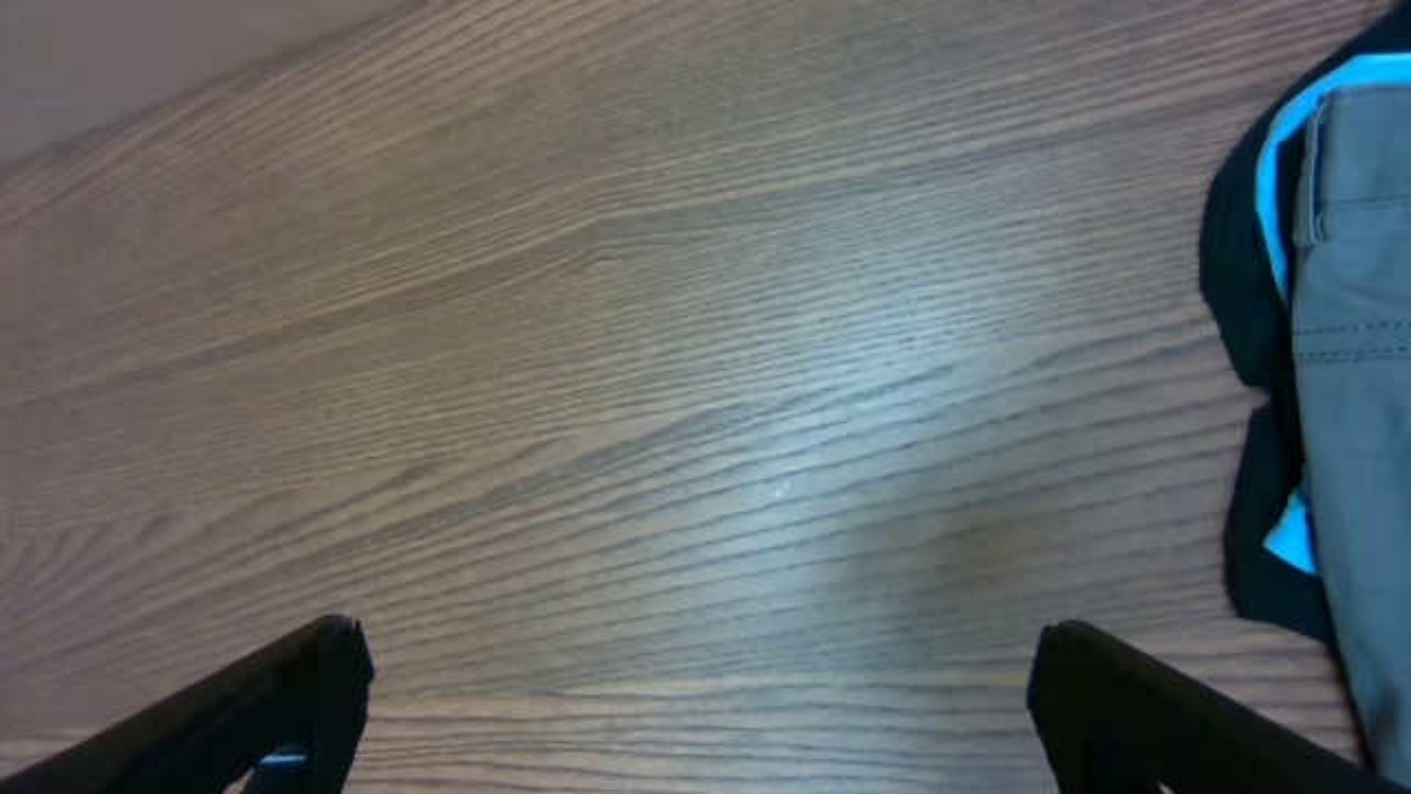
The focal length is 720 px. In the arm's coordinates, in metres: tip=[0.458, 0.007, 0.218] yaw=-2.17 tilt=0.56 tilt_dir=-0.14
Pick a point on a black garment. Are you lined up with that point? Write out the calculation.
Black garment: at (1275, 594)
Where the gripper would land: (839, 507)
Offset right in the picture ≈ 0.156 m
Offset up in the picture ≈ -0.025 m
Picture right, in the arm's axes = (cos(yaw), sin(yaw)) = (cos(-2.17), sin(-2.17)) = (-0.564, -0.826)
Picture up, in the arm's axes = (-sin(yaw), cos(yaw)) = (0.826, -0.564)
Move = offset right × picture right + offset up × picture up = 0.156 × (-0.564, -0.826) + (-0.025) × (0.826, -0.564) = (-0.109, -0.115) m
Target = tip + move = (0.458, 0.007) + (-0.109, -0.115) = (0.349, -0.108) m
Distance to move = √((-0.109)² + (-0.115)²) = 0.158 m
Lined up (within 0.02 m)? 0.158 ≥ 0.02, so no
